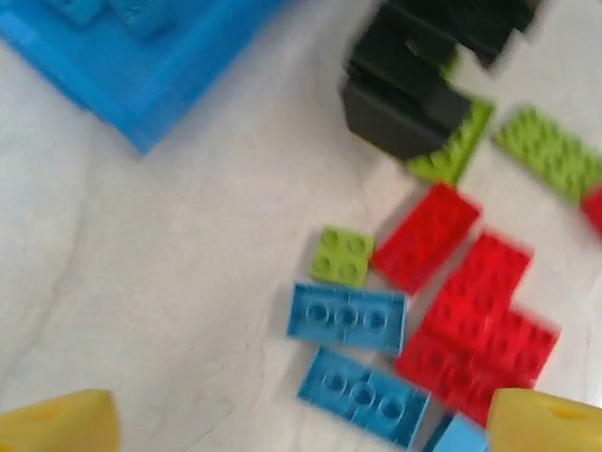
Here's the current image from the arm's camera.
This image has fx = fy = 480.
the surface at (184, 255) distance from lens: 31.3 cm
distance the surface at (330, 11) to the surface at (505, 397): 32.9 cm
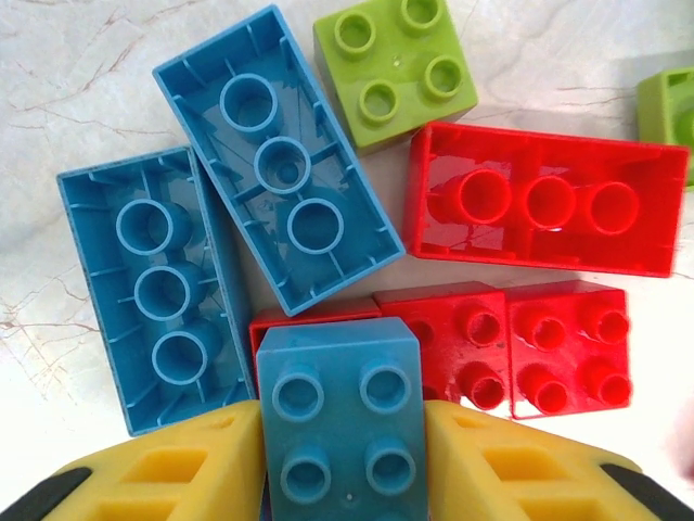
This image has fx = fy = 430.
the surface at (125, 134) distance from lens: 11.7 cm
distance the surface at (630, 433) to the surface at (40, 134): 19.4 cm
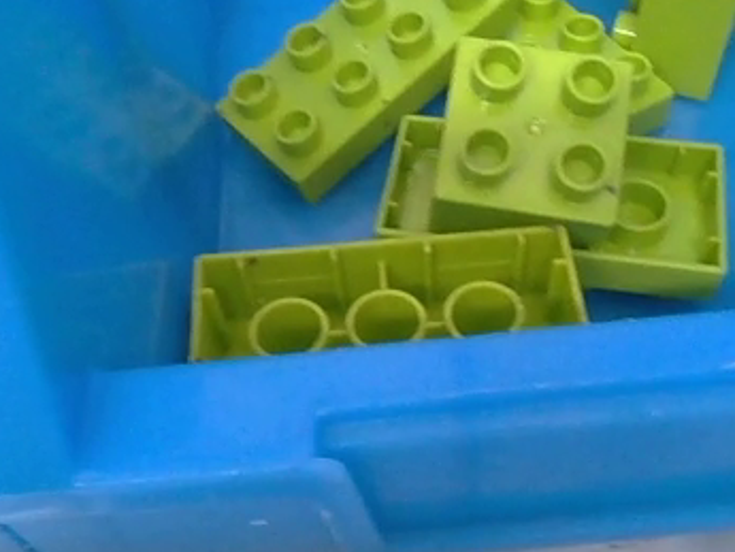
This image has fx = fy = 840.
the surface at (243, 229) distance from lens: 17.7 cm
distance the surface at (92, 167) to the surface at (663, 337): 7.3 cm
